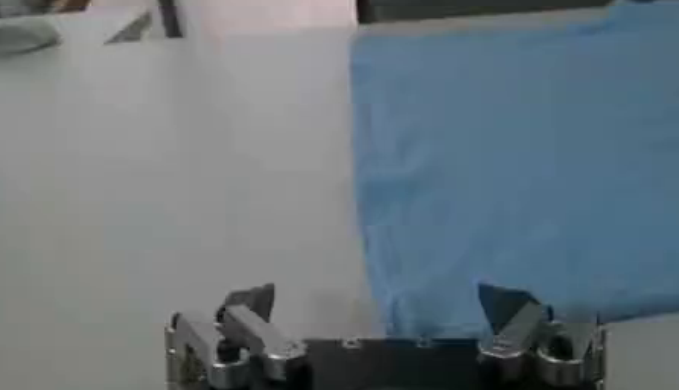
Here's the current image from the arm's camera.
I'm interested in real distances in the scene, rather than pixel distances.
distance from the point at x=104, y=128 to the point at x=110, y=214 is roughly 0.15m
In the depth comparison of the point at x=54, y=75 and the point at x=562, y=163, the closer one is the point at x=562, y=163.
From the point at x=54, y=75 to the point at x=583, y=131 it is 0.59m.
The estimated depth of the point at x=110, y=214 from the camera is 0.35m.
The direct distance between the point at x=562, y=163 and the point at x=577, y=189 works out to 0.03m.
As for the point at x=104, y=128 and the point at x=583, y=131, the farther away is the point at x=104, y=128.
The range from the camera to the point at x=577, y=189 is 0.33m.
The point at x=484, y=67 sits 0.51m from the camera.
